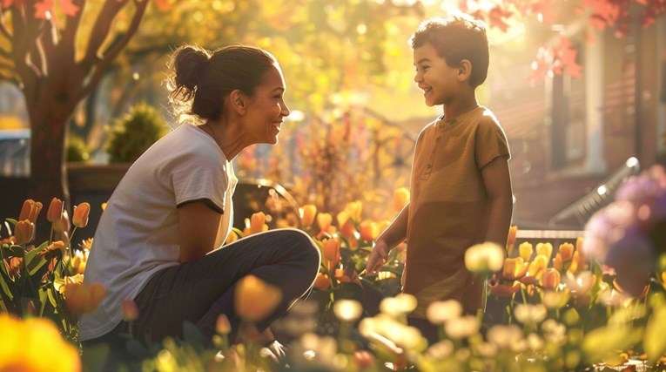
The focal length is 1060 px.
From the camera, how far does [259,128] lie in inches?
138

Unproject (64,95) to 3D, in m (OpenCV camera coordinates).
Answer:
(-1.83, -0.62, 7.25)

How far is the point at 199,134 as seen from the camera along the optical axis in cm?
335

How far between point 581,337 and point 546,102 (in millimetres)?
19880

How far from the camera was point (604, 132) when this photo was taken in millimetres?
17188

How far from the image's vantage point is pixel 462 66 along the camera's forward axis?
11.8 ft

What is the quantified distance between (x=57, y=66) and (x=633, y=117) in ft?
34.4

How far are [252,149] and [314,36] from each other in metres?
6.40

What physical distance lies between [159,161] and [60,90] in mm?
4164

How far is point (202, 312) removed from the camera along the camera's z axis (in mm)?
3238

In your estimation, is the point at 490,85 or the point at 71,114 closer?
the point at 71,114

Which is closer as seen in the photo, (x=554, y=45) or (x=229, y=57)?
(x=229, y=57)

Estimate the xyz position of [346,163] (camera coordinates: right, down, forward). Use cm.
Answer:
(13, -22, 1030)

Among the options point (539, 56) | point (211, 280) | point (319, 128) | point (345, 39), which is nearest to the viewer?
point (211, 280)

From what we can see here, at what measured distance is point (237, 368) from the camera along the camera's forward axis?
2.14 meters

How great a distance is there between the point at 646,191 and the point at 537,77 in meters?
4.45

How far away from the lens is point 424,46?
3623 millimetres

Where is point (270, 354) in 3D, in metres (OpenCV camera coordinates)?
(-0.17, 0.47, 2.96)

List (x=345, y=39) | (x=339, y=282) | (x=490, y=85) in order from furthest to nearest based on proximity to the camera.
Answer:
(x=490, y=85)
(x=345, y=39)
(x=339, y=282)

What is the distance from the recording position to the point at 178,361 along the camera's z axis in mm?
2287

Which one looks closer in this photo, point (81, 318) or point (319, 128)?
point (81, 318)

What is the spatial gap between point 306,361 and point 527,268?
233 centimetres

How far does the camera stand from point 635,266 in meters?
2.07
